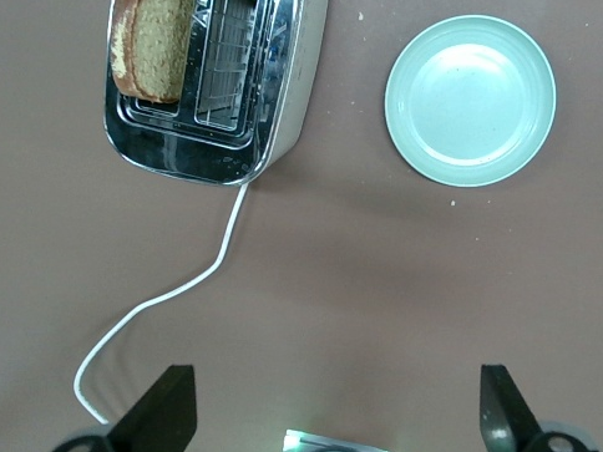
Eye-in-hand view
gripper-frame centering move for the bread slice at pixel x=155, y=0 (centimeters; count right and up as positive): [-16, 19]
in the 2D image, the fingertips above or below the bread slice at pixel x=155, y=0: below
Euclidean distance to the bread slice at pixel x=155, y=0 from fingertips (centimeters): 33
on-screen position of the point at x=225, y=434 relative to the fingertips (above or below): below
